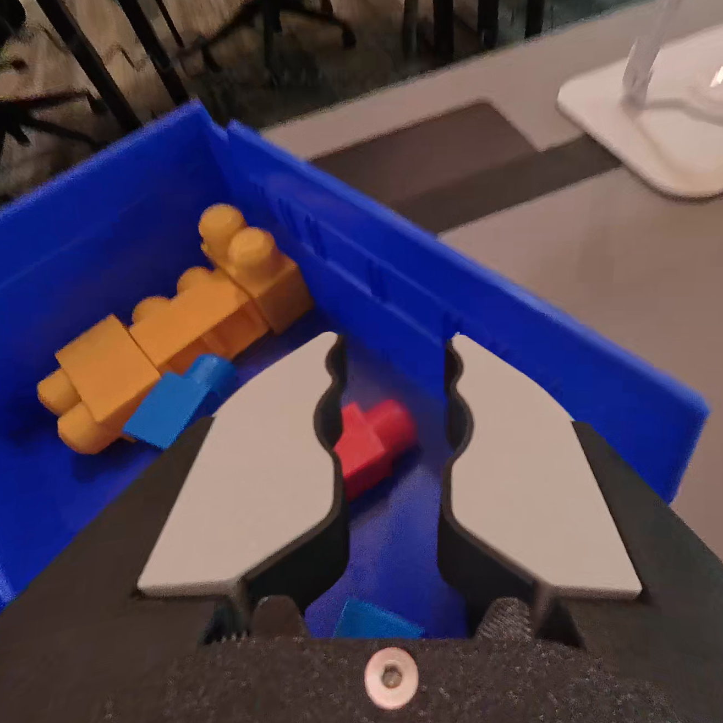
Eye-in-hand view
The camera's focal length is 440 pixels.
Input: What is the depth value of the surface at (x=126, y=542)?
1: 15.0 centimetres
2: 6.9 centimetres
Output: 2
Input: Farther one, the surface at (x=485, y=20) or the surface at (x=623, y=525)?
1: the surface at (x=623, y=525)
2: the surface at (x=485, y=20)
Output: 2
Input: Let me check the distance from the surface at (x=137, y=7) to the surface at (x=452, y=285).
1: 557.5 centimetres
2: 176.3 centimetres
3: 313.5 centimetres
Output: 2
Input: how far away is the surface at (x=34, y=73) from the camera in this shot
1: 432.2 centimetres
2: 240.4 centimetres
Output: 2
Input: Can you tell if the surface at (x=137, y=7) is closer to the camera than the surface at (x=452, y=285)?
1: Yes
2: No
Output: 2
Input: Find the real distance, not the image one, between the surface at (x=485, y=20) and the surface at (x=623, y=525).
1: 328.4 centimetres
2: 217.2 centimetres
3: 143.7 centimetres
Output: 2
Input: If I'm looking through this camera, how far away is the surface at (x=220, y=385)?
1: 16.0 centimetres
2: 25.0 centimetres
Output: 2
